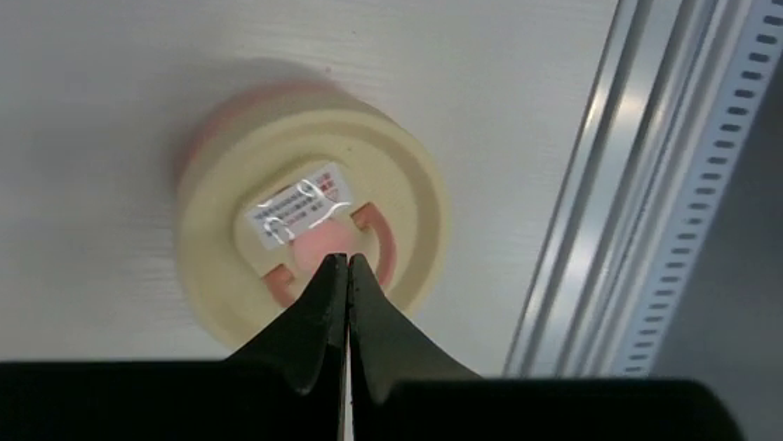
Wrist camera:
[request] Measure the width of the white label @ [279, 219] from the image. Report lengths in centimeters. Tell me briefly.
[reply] I'd say 1.8 centimeters.
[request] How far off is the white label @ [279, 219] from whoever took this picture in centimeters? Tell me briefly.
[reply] The camera is 20.9 centimeters from the white label @ [279, 219].
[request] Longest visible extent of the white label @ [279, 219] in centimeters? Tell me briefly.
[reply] My estimate is 3.9 centimeters.
